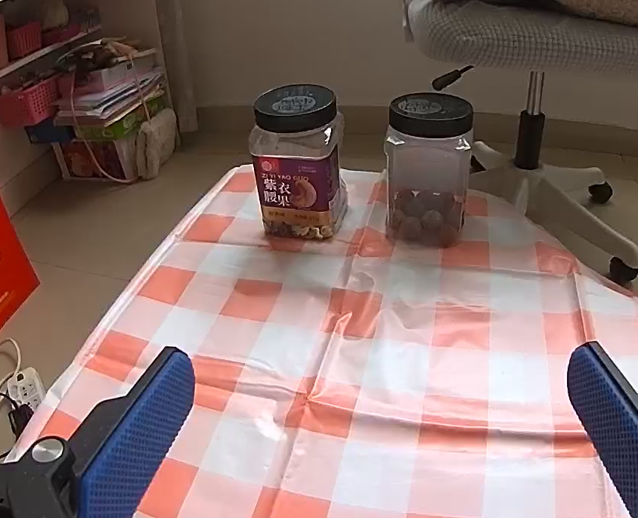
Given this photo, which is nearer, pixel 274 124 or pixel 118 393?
pixel 118 393

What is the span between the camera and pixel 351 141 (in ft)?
4.613

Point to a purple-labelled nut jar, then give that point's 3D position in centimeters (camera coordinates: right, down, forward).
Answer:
(297, 169), at (-2.5, -9.9, 51.1)

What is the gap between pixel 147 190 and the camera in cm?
128.9

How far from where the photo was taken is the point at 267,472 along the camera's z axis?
13.50 inches

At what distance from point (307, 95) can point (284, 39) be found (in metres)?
0.937

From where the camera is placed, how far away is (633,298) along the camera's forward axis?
0.435 meters

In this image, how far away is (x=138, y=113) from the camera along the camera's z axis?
1.256 metres

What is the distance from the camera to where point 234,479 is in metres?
0.339

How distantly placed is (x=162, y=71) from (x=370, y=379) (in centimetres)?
126.6

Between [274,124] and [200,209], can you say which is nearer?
[274,124]

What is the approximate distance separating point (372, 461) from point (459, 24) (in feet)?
1.613

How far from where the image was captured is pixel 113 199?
127.6 centimetres

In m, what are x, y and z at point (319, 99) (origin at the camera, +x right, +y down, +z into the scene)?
(-0.002, -0.176, 0.497)

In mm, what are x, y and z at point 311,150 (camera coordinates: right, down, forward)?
(-10, -118, 499)

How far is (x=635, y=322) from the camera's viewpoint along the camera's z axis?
0.402m

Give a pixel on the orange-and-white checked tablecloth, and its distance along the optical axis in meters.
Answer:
(391, 479), 0.328 meters

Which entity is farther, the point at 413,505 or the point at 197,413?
the point at 197,413

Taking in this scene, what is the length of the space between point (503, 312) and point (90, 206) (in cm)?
120.4
